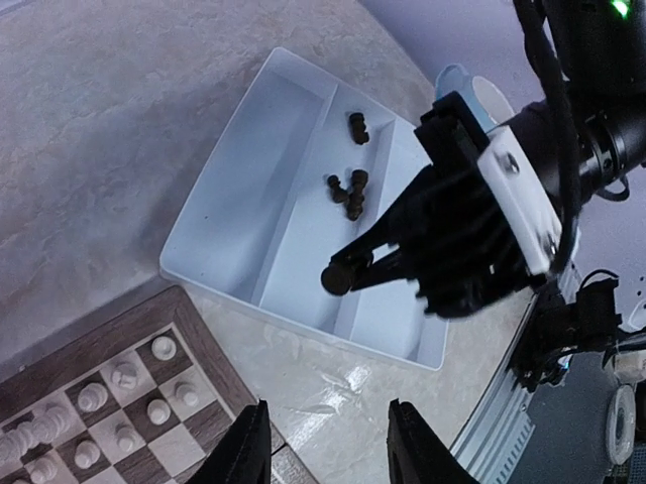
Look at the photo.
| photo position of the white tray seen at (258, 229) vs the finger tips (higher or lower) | Higher. |
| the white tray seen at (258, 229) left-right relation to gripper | Left. |
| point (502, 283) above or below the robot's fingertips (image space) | Above. |
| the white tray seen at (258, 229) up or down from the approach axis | Down. |
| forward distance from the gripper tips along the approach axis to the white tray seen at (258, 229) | 22 cm. |
